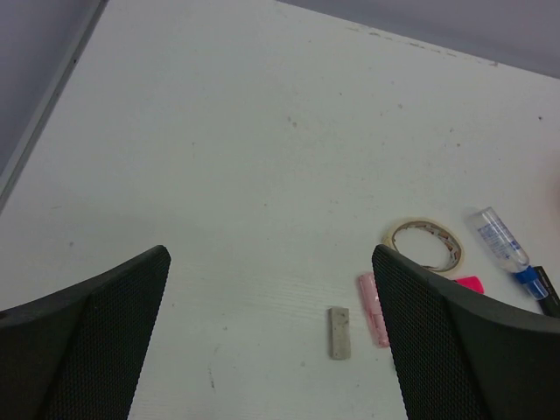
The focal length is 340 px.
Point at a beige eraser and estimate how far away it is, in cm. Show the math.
Position in the image: (339, 332)
Edge pixels: (338, 307), (340, 359)
Apparent span = √((340 − 338)² + (359 − 307)²) = 52 px
Real span ≈ 5.6 cm
Distance from the camera = focal length × real span / apparent span = 340 × 5.6 / 52 = 36.6 cm
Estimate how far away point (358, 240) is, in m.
0.435
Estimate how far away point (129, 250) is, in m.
0.379
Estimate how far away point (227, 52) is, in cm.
50.9
